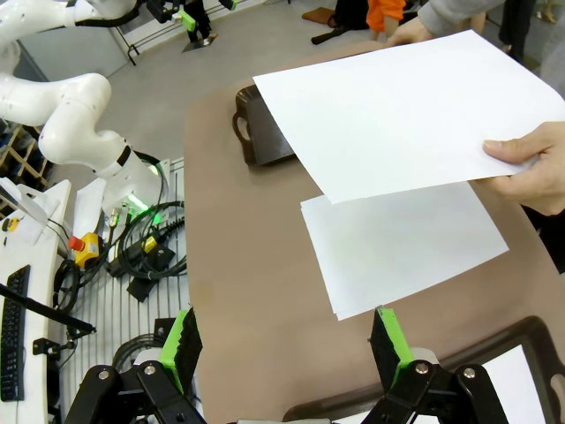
(1) What is the depth value of the spot at pixel x=137, y=219, in m?
Solution: 0.800 m
(2) The spot at pixel x=289, y=378 vs the spot at pixel x=287, y=270: is the first one nearer the camera?
Solution: yep
(3) Distance of the spot at pixel x=501, y=381 relative to the spot at pixel x=137, y=219, in m?
Solution: 0.870 m
(4) Distance of the spot at pixel x=158, y=117 from the lens, in m?
Solution: 2.470 m
(5) How far does the spot at pixel x=500, y=254 lie from the point of view of this shot, in m?
Solution: 0.415 m
(6) Which is nearer to the camera, would you say: the spot at pixel x=167, y=222 or the spot at pixel x=501, y=381?
Solution: the spot at pixel x=501, y=381
